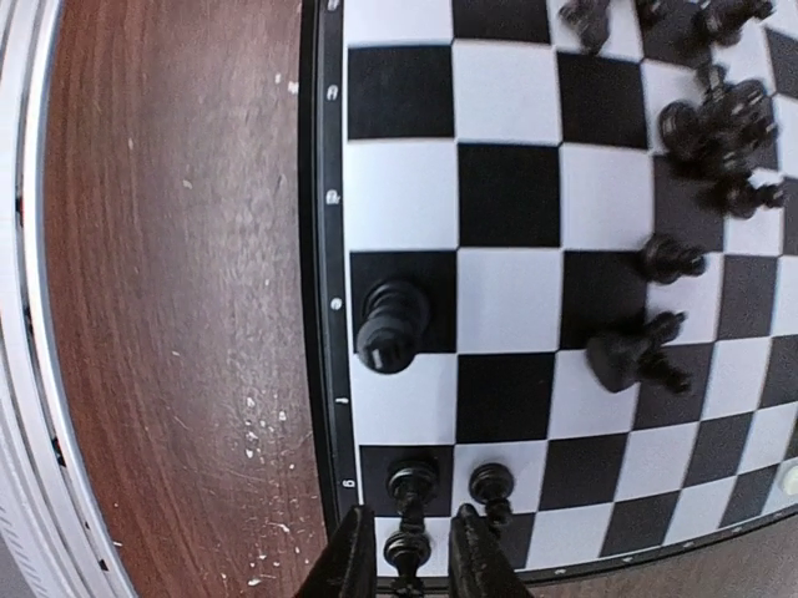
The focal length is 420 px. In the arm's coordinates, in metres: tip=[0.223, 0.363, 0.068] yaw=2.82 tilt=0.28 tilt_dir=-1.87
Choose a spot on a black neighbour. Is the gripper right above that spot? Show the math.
Black neighbour: at (493, 484)
Where the gripper would land: (412, 446)
Offset right in the image ≈ 0.026 m
Offset up in the image ≈ -0.012 m
Image right, in the arm's axes = (cos(yaw), sin(yaw)) = (cos(2.82), sin(2.82)) = (-0.949, 0.316)
Image up, in the arm's axes = (-sin(yaw), cos(yaw)) = (-0.316, -0.949)
Move = offset right * image right + offset up * image up = 0.026 * (-0.949, 0.316) + (-0.012) * (-0.316, -0.949) = (-0.021, 0.020) m
New position = tip + move = (0.223, 0.363) + (-0.021, 0.020) = (0.202, 0.383) m
Length of the move = sqrt((-0.021)^2 + 0.020^2) = 0.029 m
Lined up (within 0.02 m)? 0.029 >= 0.02, so no
